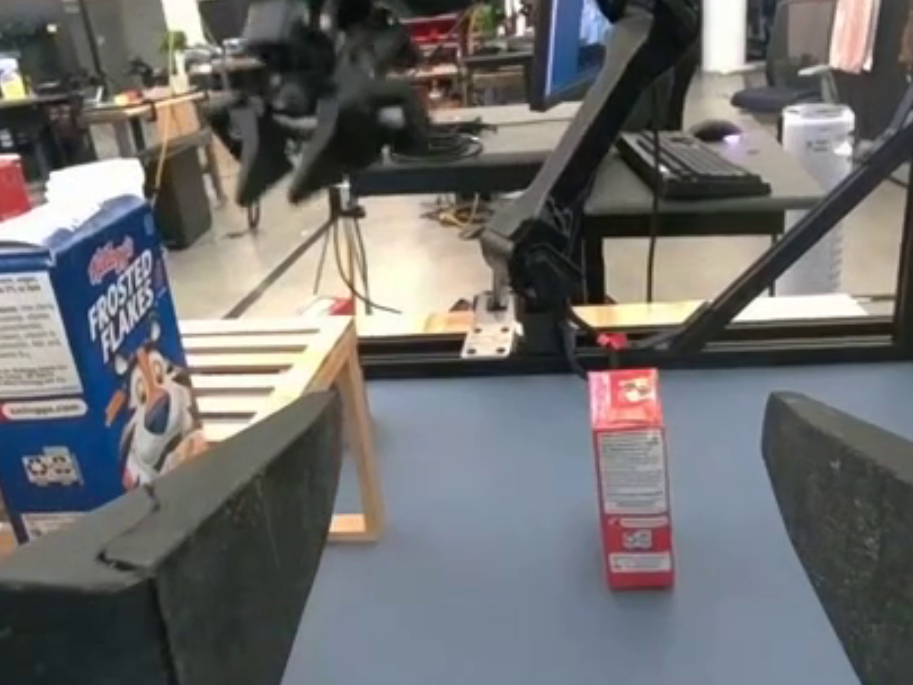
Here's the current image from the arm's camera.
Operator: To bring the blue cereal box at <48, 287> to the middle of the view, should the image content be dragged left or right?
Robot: right
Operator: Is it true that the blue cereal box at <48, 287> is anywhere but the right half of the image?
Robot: yes
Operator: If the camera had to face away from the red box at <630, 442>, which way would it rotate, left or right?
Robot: left
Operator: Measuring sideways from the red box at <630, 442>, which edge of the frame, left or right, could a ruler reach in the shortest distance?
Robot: right
